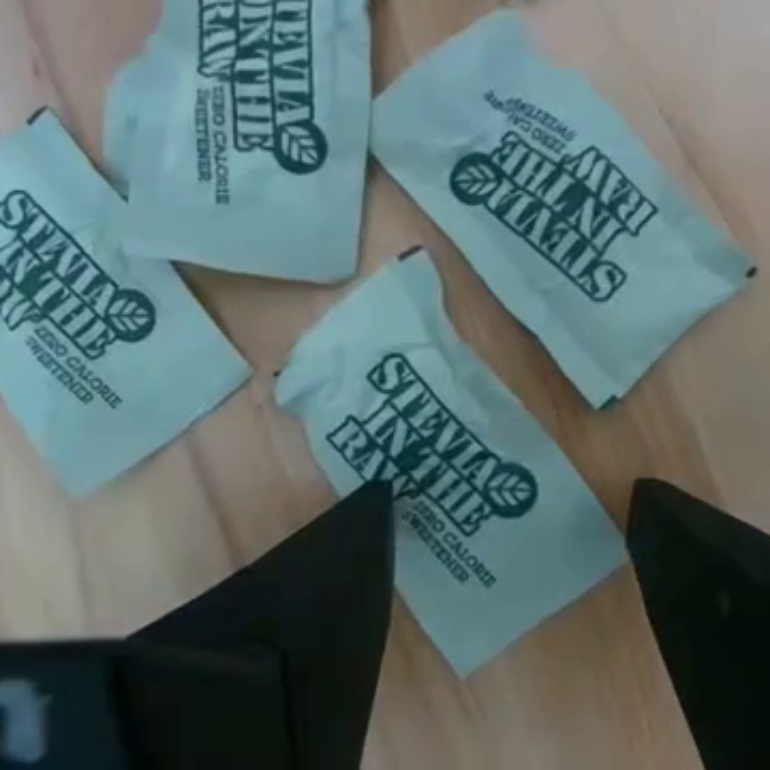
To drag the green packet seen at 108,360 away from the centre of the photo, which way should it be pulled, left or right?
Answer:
left
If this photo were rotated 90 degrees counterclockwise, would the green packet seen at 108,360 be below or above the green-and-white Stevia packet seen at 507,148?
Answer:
below
